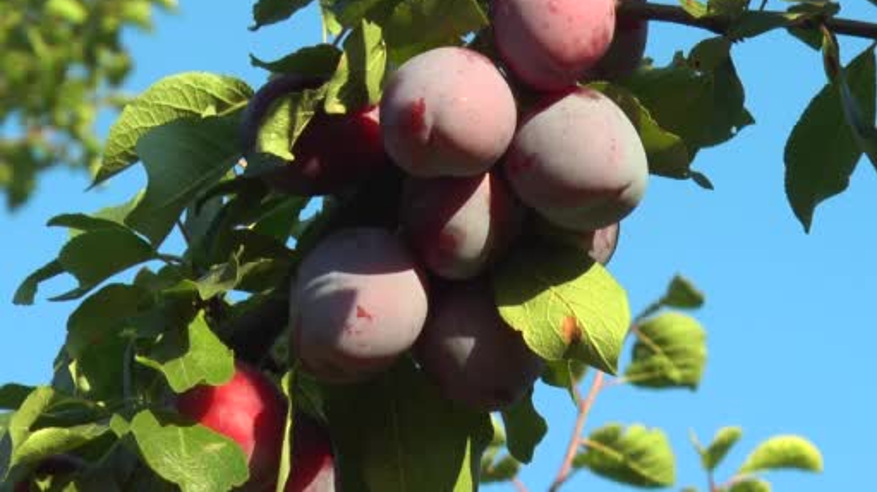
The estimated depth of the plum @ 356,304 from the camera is 0.691 m.
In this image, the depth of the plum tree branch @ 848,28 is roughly 0.749 m.
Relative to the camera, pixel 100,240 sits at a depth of 0.746 m.
